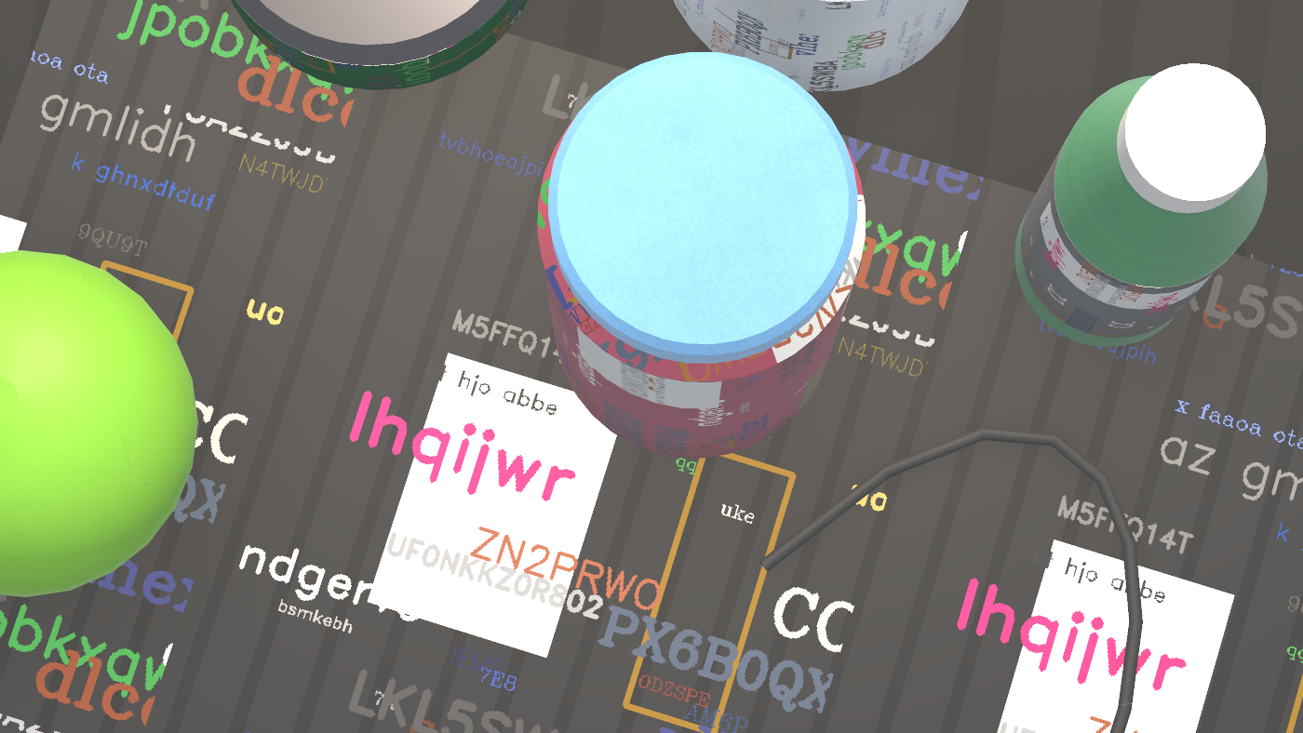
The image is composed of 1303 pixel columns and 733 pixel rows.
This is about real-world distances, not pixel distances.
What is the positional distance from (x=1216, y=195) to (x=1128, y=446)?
14.7 centimetres

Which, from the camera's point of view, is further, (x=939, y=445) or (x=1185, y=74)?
(x=939, y=445)

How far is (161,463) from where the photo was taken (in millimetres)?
794

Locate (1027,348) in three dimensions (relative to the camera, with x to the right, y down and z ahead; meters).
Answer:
(0.095, -0.005, 0.854)

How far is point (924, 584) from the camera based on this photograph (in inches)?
33.26

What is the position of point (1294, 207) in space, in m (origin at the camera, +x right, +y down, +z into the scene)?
(0.164, -0.041, 0.860)

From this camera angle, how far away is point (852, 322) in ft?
2.806

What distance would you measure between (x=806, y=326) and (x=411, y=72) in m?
0.172

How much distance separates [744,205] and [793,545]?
0.161 meters

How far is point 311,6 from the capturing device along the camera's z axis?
0.832 m

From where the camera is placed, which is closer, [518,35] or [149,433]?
[149,433]

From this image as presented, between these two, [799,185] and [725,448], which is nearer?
[799,185]

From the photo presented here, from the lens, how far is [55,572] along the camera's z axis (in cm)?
79.2

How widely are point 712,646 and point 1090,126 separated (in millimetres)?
174

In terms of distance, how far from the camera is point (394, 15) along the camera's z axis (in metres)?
0.831

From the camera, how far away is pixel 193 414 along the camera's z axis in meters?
0.809

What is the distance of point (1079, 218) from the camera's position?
0.756 metres

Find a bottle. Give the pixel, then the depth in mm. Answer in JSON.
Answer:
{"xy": [1143, 205], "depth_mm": 735}
